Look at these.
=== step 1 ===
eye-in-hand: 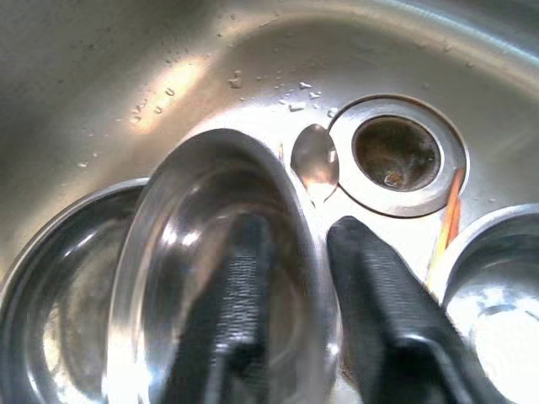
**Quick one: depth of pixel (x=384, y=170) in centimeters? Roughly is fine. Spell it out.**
Twenty-six centimetres.

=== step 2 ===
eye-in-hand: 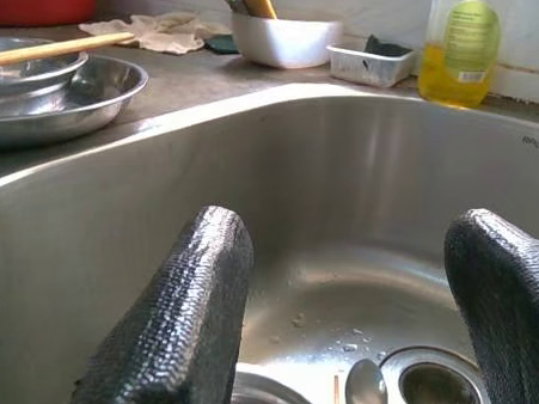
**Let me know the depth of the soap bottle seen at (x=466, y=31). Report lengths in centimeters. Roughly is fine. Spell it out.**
Forty-three centimetres.

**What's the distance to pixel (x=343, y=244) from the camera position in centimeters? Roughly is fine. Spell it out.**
Fifty-three centimetres.

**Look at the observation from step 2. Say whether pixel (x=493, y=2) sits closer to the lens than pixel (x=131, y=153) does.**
No.

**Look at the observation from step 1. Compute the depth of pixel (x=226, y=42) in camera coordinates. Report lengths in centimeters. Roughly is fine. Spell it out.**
Twenty-nine centimetres.

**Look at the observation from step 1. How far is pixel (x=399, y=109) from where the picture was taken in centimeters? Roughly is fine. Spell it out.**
Twenty-eight centimetres.

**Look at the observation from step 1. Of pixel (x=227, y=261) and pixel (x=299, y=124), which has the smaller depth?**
Pixel (x=227, y=261).

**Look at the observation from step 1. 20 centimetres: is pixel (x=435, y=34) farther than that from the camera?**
Yes.

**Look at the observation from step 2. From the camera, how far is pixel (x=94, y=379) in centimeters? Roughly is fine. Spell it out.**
Six centimetres.

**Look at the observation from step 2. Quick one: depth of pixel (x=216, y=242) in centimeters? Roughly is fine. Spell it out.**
Eight centimetres.

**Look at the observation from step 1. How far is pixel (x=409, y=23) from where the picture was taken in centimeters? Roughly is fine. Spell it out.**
Twenty-nine centimetres.

